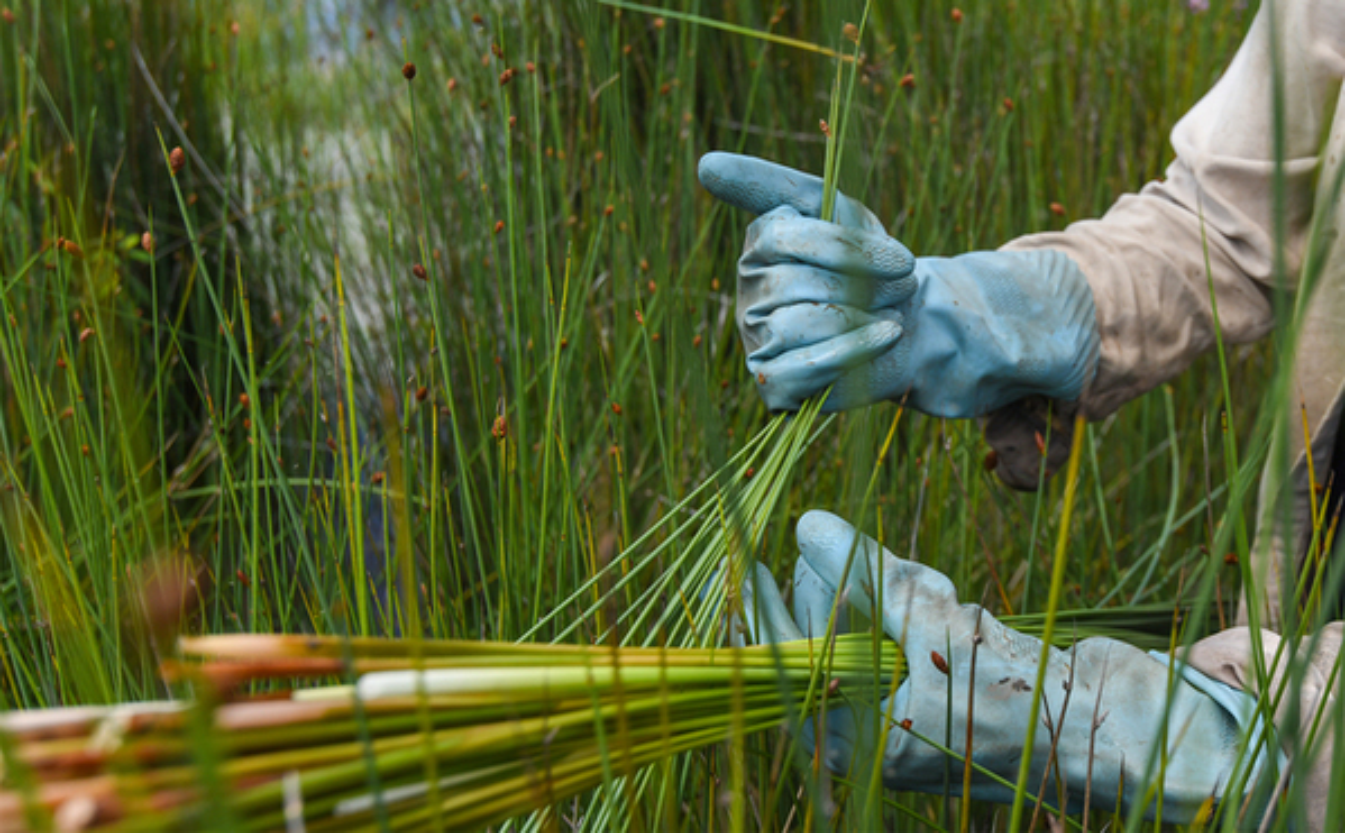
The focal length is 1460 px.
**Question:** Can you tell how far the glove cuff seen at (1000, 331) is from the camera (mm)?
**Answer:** Around 818 millimetres.

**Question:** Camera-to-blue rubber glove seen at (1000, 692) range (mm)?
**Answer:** 679 millimetres.

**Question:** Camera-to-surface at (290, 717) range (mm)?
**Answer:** The surface at (290, 717) sits about 457 millimetres away.

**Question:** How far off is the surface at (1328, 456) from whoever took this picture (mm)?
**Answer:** The camera is 814 millimetres from the surface at (1328, 456).

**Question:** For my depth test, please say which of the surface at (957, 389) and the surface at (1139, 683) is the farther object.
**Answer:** The surface at (957, 389) is further away.

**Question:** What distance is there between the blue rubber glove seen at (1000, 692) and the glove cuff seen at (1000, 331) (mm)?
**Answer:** roughly 226 millimetres

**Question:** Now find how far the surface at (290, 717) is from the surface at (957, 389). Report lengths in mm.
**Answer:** 479 millimetres or so.

